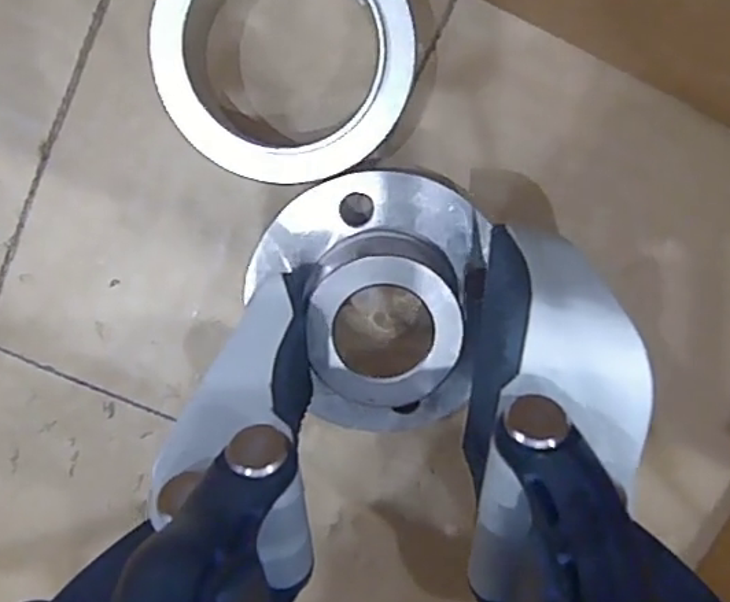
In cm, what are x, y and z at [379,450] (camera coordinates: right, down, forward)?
(0.3, 3.5, 15.2)

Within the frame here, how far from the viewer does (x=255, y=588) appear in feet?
0.269

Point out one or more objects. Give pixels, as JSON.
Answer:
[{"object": "metal ring", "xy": [286, 59]}]

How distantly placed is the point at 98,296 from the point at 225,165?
42mm

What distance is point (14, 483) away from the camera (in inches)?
6.19

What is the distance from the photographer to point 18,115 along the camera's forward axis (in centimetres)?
13.6

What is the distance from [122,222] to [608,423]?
0.337ft

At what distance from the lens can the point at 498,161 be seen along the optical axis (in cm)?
13.6

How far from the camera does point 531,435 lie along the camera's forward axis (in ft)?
0.269

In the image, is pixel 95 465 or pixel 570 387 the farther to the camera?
pixel 95 465

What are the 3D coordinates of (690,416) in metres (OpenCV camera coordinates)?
(0.072, 0.027, 0.145)

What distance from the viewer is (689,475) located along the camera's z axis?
5.84 inches

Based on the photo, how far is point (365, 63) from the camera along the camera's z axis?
135 millimetres

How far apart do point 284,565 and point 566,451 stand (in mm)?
39

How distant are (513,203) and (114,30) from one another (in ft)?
0.290

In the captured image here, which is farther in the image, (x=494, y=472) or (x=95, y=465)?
(x=95, y=465)

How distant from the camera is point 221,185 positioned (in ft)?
0.463
